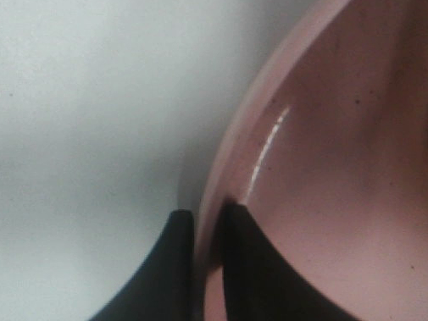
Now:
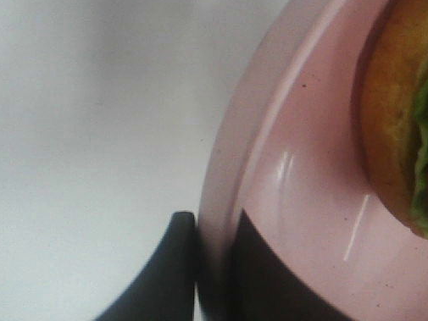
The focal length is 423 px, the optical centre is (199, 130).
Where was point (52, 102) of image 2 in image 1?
[105, 228]
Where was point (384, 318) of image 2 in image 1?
out of view
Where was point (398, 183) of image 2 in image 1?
out of view
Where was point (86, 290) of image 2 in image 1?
out of view
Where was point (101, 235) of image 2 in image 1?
out of view
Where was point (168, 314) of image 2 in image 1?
on the gripper
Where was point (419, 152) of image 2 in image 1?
out of view
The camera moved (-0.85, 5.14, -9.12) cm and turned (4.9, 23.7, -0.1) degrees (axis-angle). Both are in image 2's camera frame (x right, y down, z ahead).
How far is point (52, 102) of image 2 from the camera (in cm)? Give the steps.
In image 1: (105, 228)
Lens distortion: small
Without the rotation = (105, 228) rotated by (-4.9, -23.7, 0.1) degrees = (-118, 293)
Parallax in y = 293 - 102 = 191 px
Pixels from centre = 293 - 130 = 163 px
Depth = (focal length * move down - pixels from centre * move ahead) / parallax = (423 * 5.14 - 163 * (-9.12)) / 191 = (2174.22 - (-1486.56)) / 191 = 3660.78 / 191 = 19.2 cm
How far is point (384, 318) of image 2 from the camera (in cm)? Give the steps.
In image 1: out of view, so can't triangulate
Estimated depth: about 16.2 cm
